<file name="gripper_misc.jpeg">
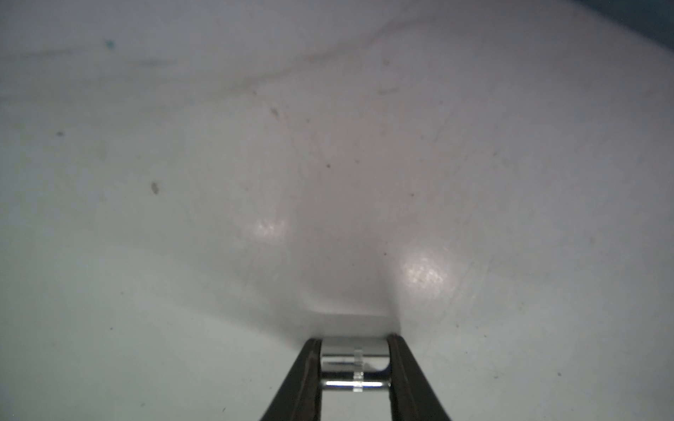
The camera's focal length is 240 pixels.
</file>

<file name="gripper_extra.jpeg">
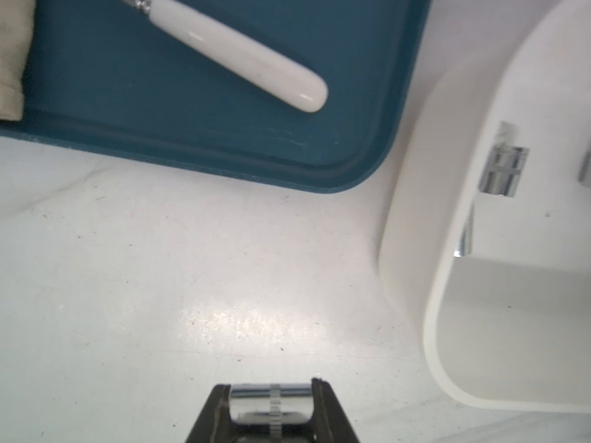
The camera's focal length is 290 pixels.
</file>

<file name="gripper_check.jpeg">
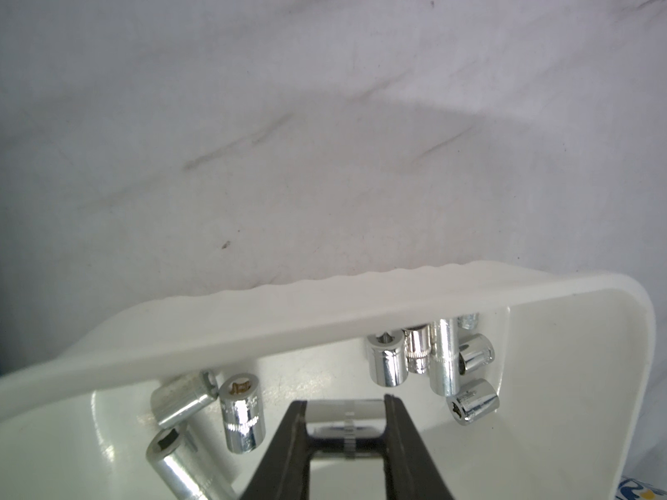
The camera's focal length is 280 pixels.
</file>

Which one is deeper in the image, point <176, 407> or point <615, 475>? point <615, 475>
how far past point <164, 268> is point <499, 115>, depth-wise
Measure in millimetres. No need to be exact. 33 millimeters
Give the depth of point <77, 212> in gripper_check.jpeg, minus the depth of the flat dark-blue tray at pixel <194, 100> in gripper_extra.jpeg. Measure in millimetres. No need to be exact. -41 millimeters
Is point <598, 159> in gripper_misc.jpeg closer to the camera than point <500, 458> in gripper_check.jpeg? yes
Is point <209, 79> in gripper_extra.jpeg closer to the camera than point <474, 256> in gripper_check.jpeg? yes
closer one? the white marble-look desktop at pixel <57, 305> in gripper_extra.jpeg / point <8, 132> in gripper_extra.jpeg point <8, 132> in gripper_extra.jpeg
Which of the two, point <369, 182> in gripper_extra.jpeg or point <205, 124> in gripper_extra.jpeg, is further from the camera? point <369, 182> in gripper_extra.jpeg
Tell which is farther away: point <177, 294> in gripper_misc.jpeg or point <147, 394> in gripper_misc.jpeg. point <147, 394> in gripper_misc.jpeg
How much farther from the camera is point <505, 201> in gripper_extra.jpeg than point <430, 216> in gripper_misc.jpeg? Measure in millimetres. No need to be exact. 125 millimeters
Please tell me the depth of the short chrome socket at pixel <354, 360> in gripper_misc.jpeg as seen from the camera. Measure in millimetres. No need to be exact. 87 millimeters
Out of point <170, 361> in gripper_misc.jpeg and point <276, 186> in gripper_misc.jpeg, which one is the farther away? point <170, 361> in gripper_misc.jpeg
